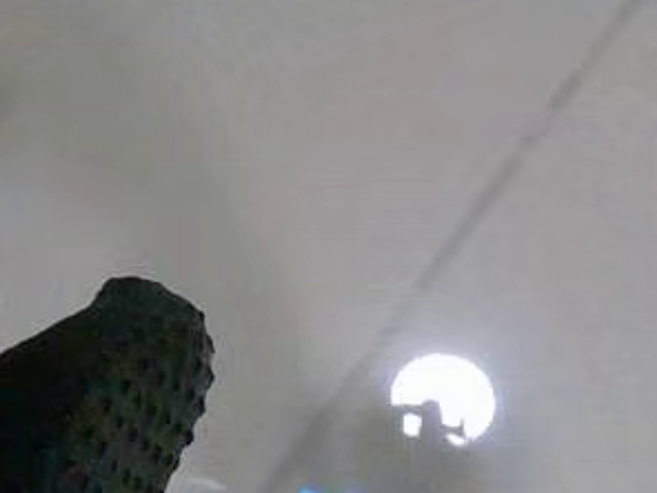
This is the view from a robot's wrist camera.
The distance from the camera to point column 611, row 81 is 0.656 metres.
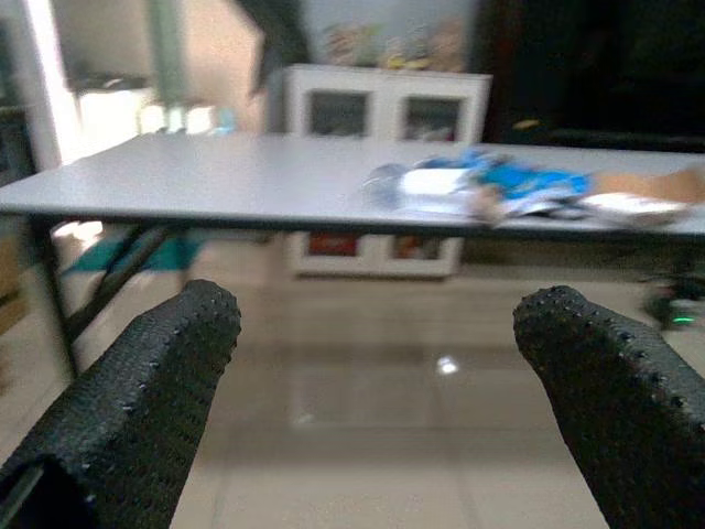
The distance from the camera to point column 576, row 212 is 0.575 metres.
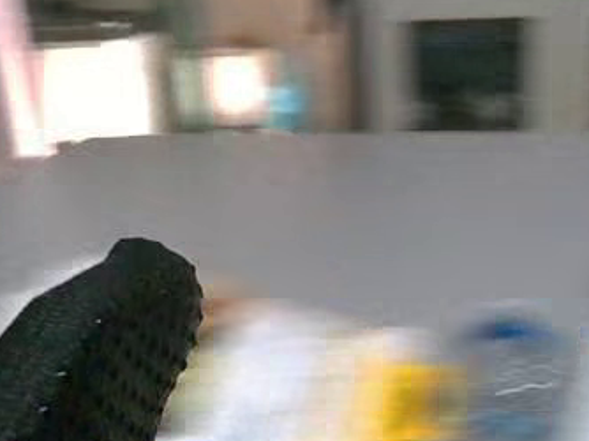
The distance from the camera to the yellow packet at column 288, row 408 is 0.279 metres.
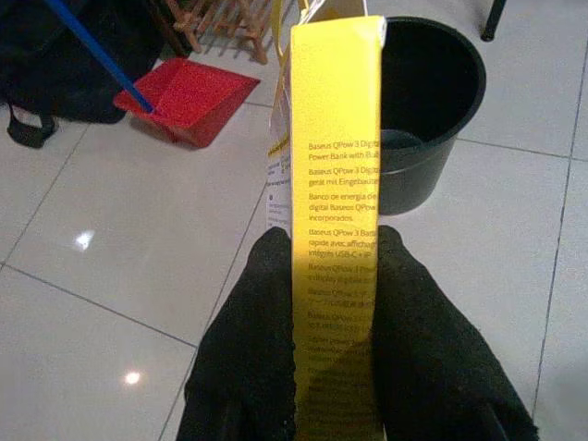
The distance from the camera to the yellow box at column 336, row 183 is 0.076 metres.
